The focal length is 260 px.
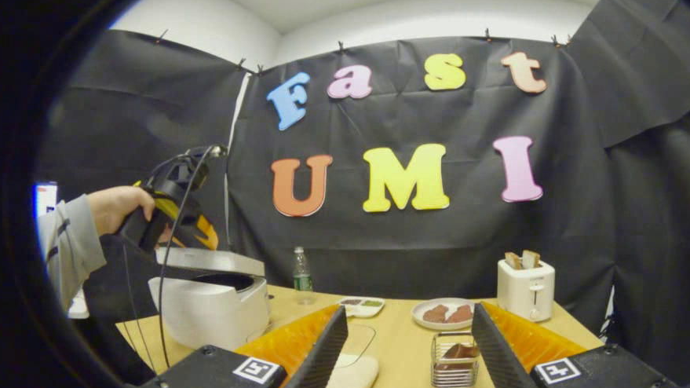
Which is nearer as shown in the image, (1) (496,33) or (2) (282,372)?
(2) (282,372)

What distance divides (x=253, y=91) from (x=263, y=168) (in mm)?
652

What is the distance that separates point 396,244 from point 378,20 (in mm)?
2237

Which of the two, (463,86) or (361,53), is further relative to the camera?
(361,53)

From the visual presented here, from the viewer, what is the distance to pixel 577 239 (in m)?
0.64

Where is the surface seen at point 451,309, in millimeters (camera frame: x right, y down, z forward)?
(302, 394, 632)

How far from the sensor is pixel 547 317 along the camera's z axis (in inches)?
15.31

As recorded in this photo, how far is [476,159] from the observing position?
0.90 m

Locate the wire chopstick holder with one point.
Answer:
(454, 375)

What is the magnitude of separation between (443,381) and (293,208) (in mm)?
1012

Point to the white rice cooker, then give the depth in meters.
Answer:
[212,310], 0.382 meters

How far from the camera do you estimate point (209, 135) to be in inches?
46.98

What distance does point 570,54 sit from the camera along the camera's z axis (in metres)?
0.74

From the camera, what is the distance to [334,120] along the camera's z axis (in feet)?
3.94

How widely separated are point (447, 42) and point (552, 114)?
0.73m

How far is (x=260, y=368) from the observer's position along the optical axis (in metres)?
0.07

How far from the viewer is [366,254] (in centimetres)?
101.0

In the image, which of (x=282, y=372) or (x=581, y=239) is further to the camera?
(x=581, y=239)

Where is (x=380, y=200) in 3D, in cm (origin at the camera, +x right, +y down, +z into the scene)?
(14.6, 3.1, 104.0)
